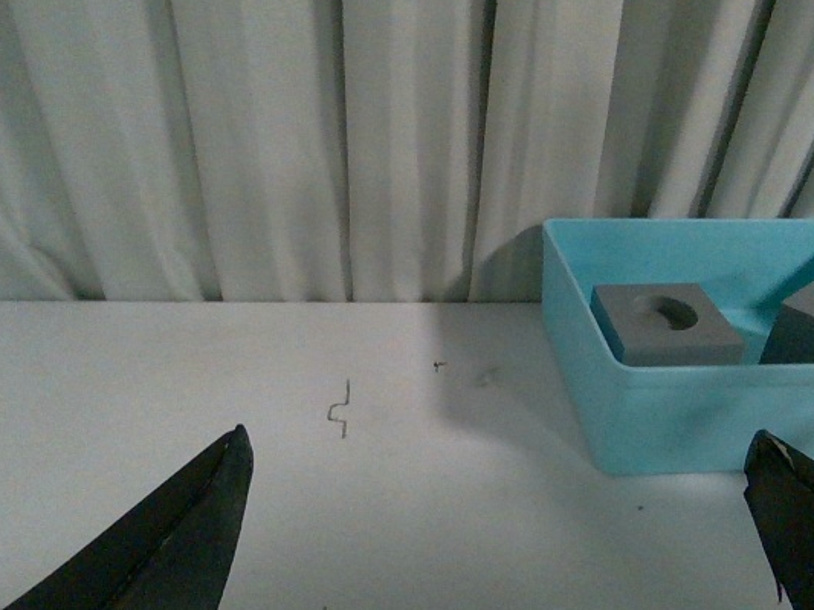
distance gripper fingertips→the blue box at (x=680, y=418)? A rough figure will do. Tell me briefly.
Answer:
I estimate 35 centimeters.
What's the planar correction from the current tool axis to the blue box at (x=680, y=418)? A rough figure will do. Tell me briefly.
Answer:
Shift 16 centimeters to the right and 20 centimeters down.
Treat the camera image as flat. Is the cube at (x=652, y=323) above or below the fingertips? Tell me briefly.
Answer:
In the camera image, the cube at (x=652, y=323) is above the fingertips.
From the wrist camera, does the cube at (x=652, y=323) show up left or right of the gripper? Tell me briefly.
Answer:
I'd say right.
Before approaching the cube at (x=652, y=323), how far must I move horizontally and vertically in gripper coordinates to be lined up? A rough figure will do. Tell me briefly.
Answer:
It's 17 centimeters to the right and 18 centimeters down.
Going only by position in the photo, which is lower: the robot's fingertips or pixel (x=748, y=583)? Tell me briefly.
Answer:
Pixel (x=748, y=583) is lower in the photo.
